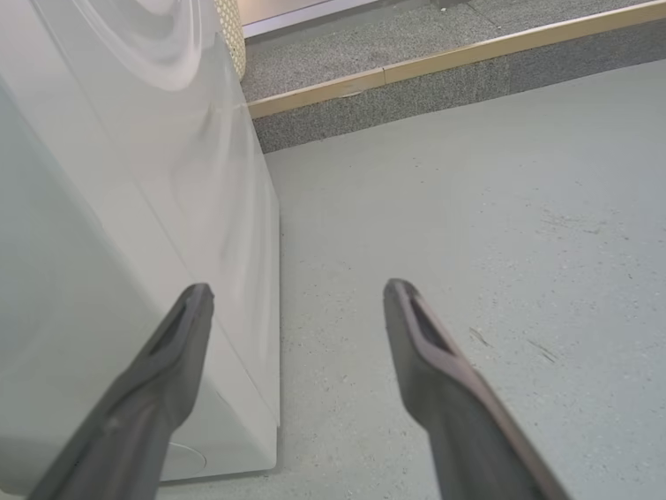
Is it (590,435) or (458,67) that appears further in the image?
(458,67)

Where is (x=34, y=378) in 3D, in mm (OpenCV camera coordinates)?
(-198, 86, 272)

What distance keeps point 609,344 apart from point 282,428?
1.196 feet

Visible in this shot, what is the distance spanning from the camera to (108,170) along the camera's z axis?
0.684ft

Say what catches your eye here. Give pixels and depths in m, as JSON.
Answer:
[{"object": "white washer", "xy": [26, 181], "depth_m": 0.171}]

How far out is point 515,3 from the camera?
0.881 meters

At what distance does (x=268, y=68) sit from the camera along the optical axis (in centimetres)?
89.7

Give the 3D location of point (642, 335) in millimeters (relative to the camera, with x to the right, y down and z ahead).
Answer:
(334, 92, 490)

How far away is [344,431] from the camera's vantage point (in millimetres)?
463

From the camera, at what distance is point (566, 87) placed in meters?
0.864

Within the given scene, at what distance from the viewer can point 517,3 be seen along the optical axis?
0.885 metres

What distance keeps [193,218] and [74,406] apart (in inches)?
6.38

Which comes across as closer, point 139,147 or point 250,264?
point 139,147

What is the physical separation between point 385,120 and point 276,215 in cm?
34.7

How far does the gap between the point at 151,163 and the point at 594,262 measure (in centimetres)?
54.3

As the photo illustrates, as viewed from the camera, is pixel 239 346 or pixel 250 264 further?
pixel 250 264

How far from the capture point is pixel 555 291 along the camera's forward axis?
21.63 inches

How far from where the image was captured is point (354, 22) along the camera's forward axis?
0.968m
